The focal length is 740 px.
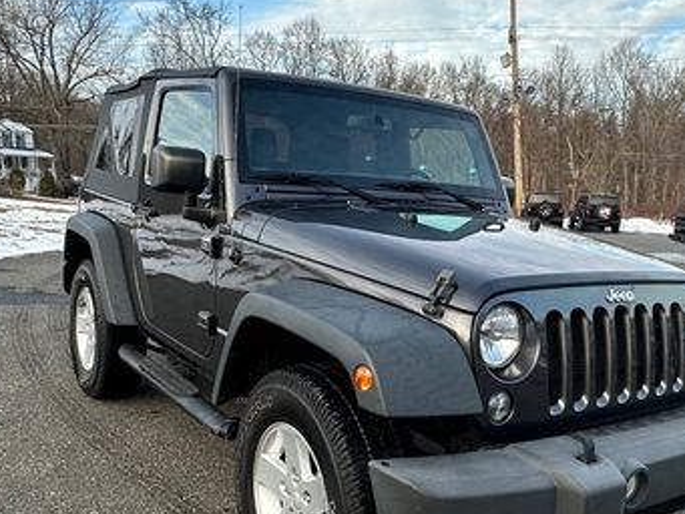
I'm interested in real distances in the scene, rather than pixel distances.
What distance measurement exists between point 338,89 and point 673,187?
5796cm

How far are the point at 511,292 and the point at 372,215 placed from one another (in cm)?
101

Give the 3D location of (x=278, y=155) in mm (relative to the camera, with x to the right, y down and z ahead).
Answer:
(-289, -463, 3458)

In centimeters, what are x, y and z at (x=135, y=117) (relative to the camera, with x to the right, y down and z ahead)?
(-124, -84, 462)

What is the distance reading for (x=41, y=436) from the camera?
4354 mm

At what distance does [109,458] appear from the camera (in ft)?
13.2

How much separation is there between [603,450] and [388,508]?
720 millimetres

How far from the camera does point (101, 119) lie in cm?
545

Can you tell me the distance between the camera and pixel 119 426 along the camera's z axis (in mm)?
4543

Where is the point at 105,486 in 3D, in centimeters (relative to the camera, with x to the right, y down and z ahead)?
(-115, 113, 366)

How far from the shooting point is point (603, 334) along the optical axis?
8.02ft

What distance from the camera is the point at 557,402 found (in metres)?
2.32

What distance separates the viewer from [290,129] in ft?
11.6

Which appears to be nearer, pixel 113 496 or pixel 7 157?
pixel 113 496

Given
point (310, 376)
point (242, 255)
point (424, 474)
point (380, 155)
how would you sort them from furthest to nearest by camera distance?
point (380, 155)
point (242, 255)
point (310, 376)
point (424, 474)

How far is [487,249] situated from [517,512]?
3.41ft

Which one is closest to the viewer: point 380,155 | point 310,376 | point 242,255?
point 310,376

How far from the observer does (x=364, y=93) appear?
3829 millimetres

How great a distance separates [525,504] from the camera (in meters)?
2.00

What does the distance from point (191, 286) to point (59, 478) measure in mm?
1208

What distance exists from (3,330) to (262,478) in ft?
18.0

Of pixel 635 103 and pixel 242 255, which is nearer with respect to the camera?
pixel 242 255

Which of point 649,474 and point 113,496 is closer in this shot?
point 649,474
